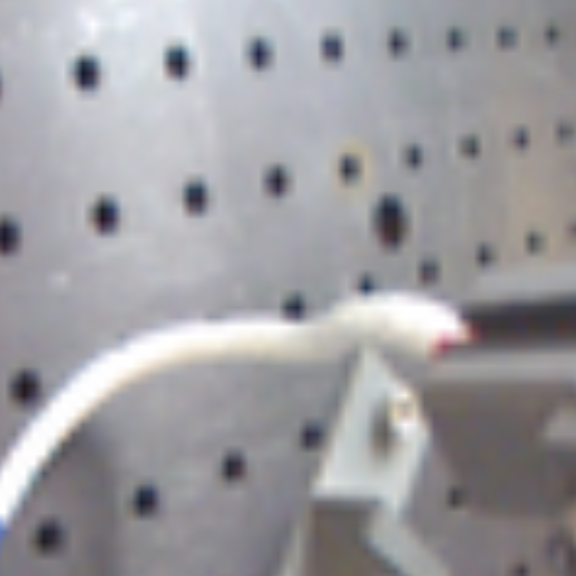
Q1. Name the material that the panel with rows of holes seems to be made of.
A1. Grey metal

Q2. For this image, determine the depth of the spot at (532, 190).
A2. 32.0 cm

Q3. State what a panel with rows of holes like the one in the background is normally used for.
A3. Mounting or hanging things

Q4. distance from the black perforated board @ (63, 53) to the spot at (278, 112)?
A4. 6.0 cm

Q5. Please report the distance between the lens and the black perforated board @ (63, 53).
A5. 22.4 cm

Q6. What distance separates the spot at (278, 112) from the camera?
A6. 26.0 cm

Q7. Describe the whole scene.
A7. A white, cable-like object curves up from the left edge and ends near the middle right, with a bit of red at its tip. It passes over the top of a pale angled bracket. Behind it is a grey panel with rows of dark round holes, and the picture is rather blurry.

